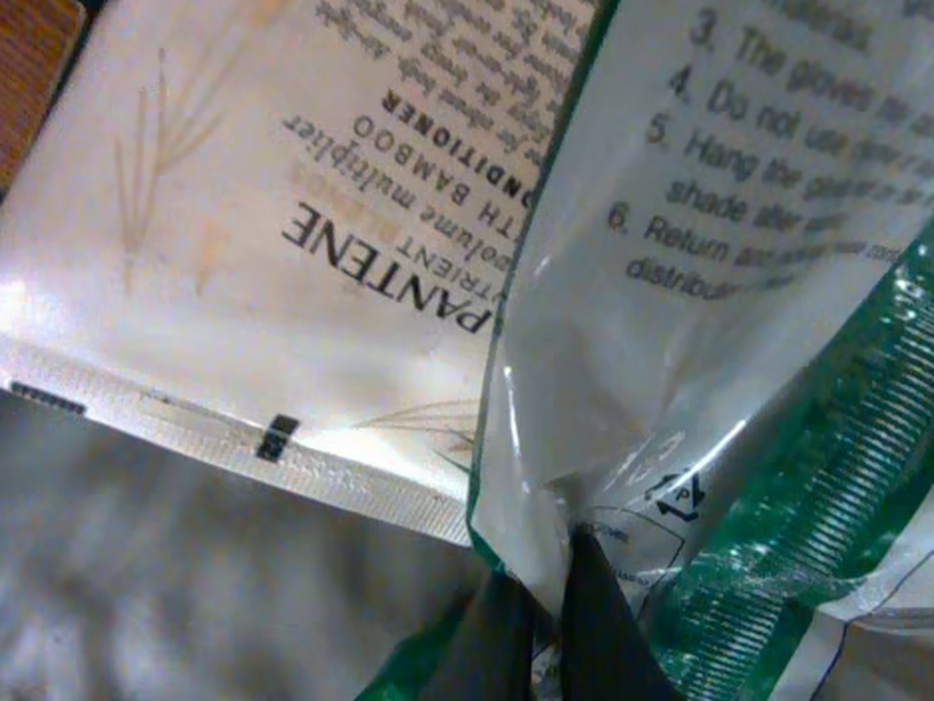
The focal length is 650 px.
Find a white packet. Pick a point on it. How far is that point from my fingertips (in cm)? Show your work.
Where the fingertips would meet: pixel (549, 572), depth ≈ 9.5 cm
White packet: pixel (228, 293), depth ≈ 6.6 cm
Ahead = object depth − fingertip depth = 6.6 − 9.5 = -2.9 cm
Right of the fingertips ≈ -3.3 cm
Down from the fingertips ≈ -3.9 cm
Straight-line distance = √(ahead² + right² + down²) = √((-2.9)² + (-3.3)² + (-3.9)²) = 5.9 cm
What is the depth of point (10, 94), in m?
0.070
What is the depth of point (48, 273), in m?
0.065
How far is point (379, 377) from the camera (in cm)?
7.4
